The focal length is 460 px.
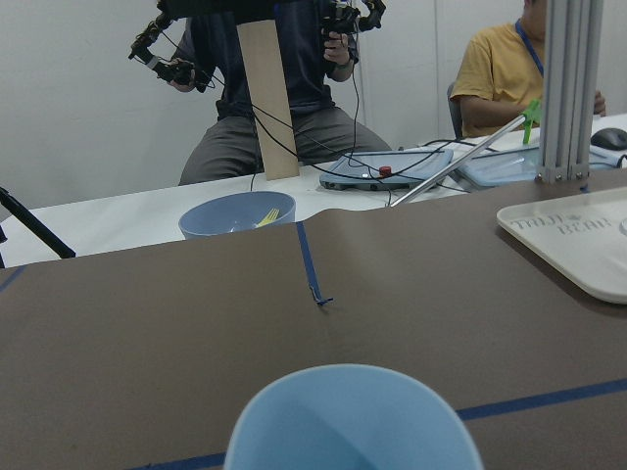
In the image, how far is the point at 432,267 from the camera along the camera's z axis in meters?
0.497

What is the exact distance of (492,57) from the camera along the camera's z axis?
167.7cm

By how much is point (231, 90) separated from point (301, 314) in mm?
1297

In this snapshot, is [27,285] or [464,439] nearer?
[464,439]

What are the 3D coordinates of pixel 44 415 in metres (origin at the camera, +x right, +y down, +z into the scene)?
(-0.215, 0.142, 0.362)

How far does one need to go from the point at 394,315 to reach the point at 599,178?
0.448m

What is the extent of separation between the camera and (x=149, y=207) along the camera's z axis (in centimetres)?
116.9

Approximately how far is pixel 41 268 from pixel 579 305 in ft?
2.157

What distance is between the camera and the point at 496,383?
0.332 metres

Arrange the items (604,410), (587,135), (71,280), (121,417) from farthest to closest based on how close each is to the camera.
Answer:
(587,135), (71,280), (121,417), (604,410)

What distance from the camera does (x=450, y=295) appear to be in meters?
0.443

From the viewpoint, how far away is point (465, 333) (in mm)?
388

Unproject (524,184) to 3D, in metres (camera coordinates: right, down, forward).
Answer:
(0.313, -0.079, 0.678)

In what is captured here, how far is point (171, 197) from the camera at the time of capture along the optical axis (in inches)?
47.75

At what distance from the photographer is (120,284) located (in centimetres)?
55.9

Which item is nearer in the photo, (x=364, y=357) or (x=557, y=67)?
(x=364, y=357)

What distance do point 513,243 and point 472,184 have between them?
0.470 m

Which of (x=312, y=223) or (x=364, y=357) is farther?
(x=312, y=223)

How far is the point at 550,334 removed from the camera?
0.373m

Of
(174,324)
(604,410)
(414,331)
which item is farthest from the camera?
(174,324)

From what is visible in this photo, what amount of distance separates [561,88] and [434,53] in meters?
2.008

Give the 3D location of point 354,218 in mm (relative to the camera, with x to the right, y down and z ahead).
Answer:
(57, -27, 650)

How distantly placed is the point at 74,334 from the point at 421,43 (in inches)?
94.10
